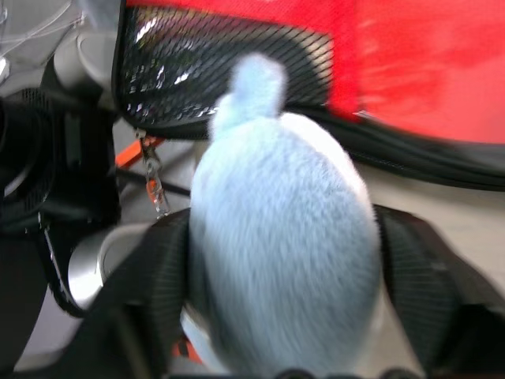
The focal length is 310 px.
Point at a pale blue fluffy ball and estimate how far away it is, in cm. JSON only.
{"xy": [284, 260], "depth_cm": 7.5}
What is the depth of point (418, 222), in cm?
8.1
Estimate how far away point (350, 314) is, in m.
0.075
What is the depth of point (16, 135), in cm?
24.0
